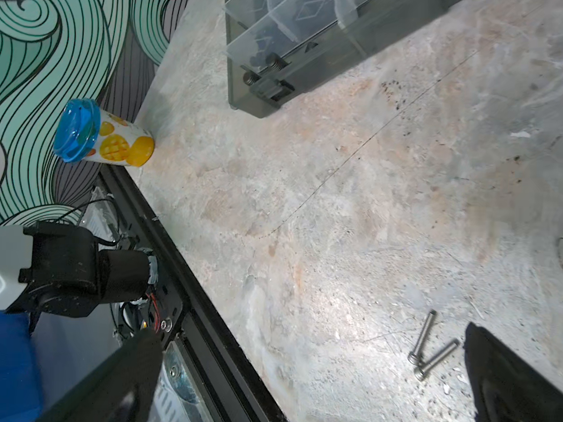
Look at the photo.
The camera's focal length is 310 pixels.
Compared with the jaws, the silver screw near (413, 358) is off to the right.
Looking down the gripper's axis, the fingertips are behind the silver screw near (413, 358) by 77 mm.
